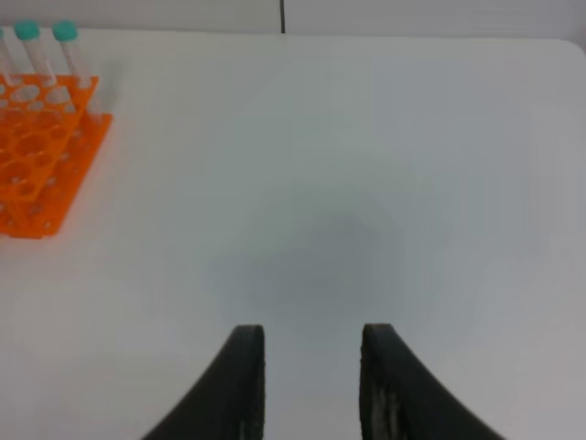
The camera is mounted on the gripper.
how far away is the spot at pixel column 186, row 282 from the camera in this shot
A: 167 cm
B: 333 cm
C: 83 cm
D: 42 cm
D: 42 cm

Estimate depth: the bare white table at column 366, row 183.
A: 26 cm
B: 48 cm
B: 48 cm

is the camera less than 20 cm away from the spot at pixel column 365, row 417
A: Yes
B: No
A: Yes

